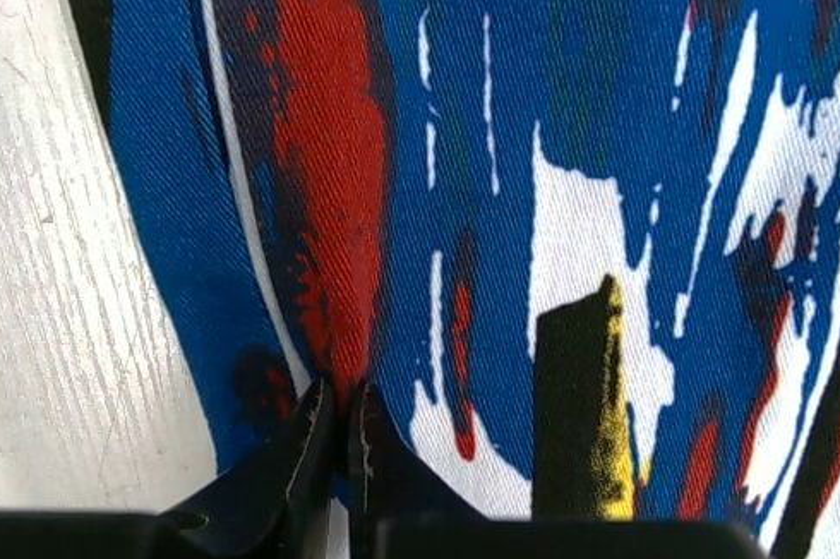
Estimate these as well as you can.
sideways offset the fabric near (x=564, y=170) vs gripper
[a] 4.4 cm to the left
[b] 4.4 cm to the right
b
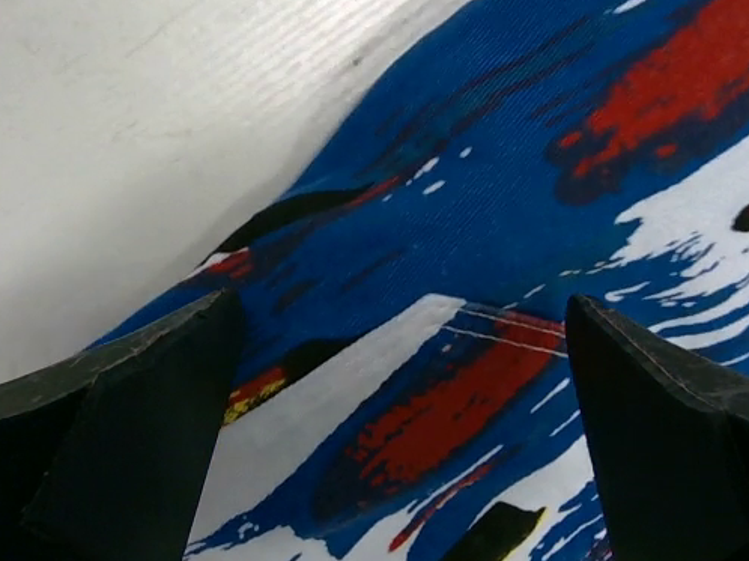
sideways offset the fabric near (x=661, y=127) vs gripper
[a] 7.0 cm to the left
[b] 7.0 cm to the right
b
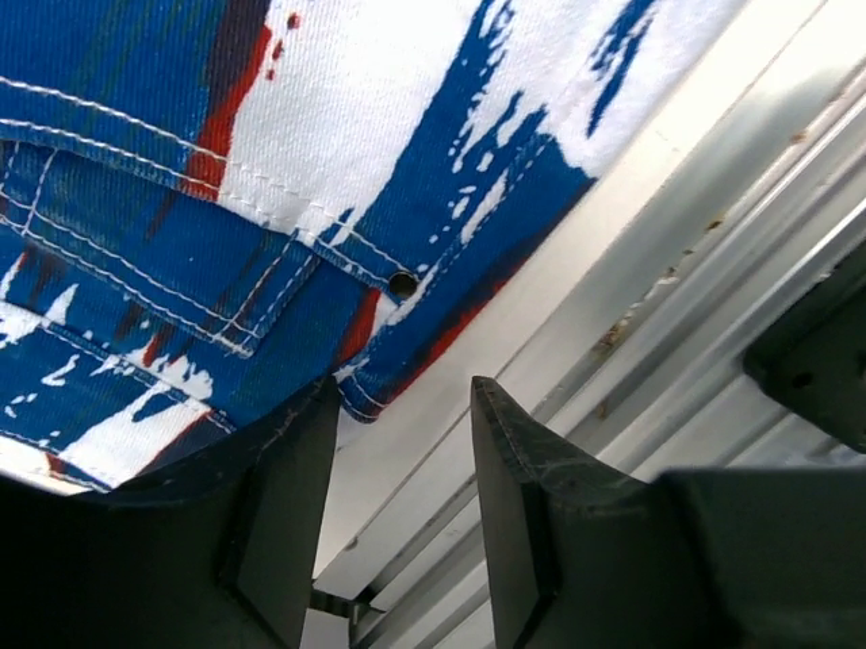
sideways offset the fabric near (x=226, y=169) vs gripper
[a] 3.8 cm to the left
[b] 3.8 cm to the right
a
